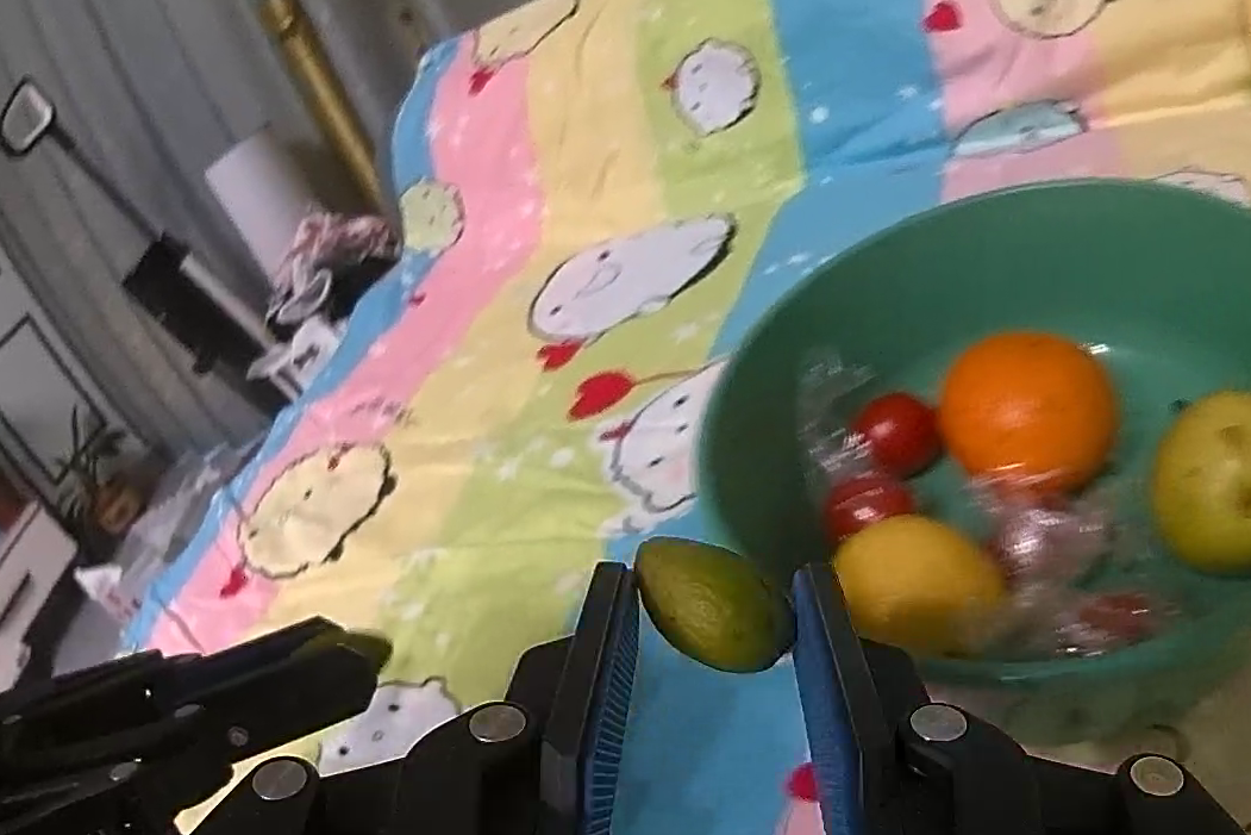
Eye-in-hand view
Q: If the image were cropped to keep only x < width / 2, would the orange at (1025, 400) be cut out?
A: yes
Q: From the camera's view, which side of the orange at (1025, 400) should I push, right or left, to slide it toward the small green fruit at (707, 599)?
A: right
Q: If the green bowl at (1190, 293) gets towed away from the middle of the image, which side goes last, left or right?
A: left
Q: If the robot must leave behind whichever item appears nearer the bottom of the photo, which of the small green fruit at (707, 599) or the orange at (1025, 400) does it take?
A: the orange
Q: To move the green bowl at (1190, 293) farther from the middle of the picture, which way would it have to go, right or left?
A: right
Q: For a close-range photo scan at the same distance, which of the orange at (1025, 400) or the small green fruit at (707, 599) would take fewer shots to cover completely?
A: the small green fruit
